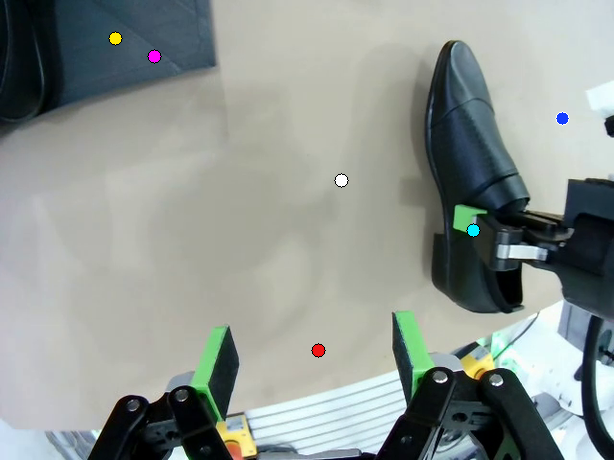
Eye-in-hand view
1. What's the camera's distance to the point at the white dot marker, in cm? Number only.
34.5
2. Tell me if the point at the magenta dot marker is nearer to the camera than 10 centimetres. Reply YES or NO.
NO
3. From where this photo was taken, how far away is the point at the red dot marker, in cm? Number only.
39.5
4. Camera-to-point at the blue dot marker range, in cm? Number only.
39.2
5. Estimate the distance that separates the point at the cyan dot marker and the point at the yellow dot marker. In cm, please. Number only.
32.8
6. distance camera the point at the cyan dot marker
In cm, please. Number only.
27.9
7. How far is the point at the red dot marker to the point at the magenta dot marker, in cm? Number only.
34.5
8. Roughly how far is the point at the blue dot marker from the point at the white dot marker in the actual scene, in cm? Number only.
35.9
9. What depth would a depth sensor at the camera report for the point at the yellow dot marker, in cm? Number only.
20.2
